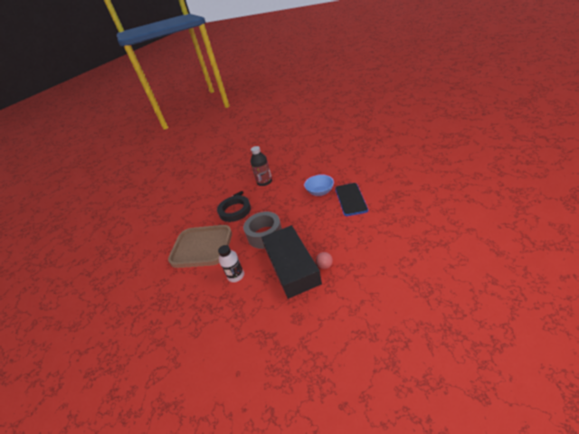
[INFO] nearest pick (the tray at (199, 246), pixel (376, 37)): tray at (199, 246)
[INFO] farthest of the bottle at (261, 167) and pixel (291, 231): bottle at (261, 167)
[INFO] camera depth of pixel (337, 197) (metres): 1.010
